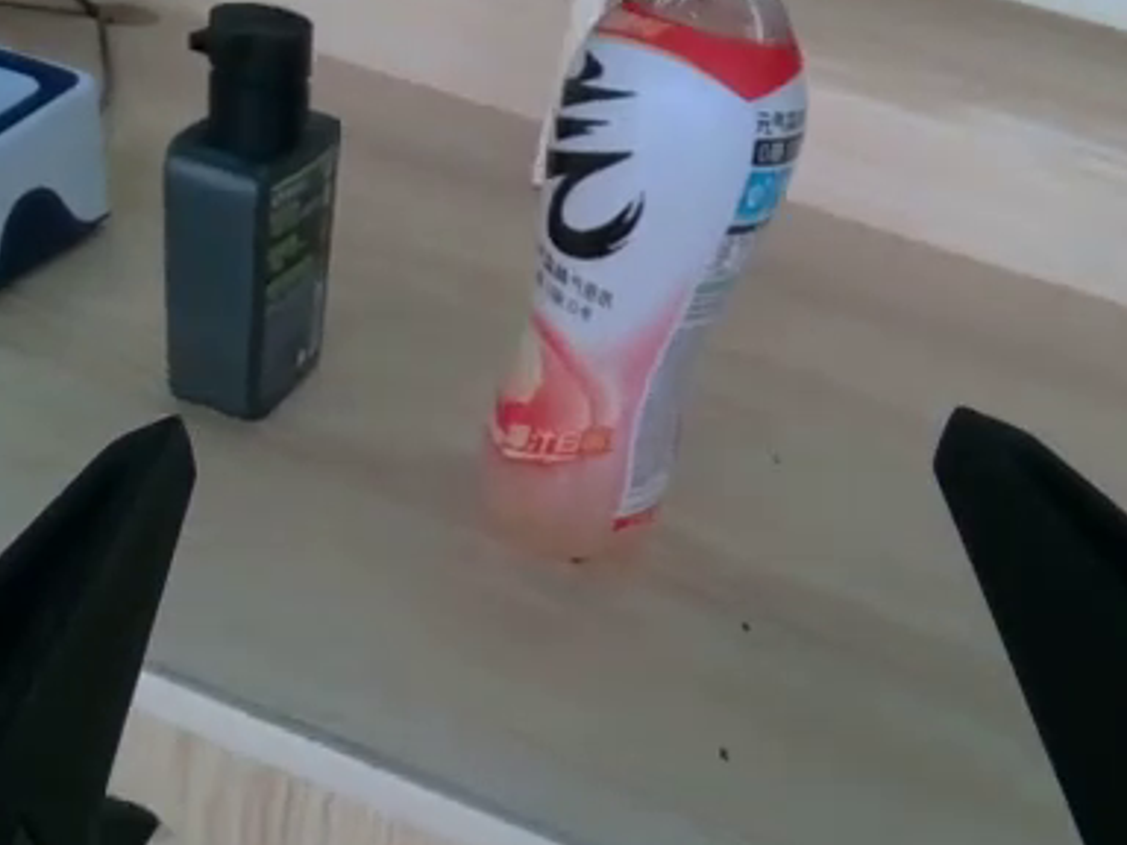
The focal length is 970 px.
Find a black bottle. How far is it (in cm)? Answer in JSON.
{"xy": [253, 159], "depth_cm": 30.6}
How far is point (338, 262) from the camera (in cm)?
47.4
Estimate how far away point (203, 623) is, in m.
0.302
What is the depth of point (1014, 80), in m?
0.535
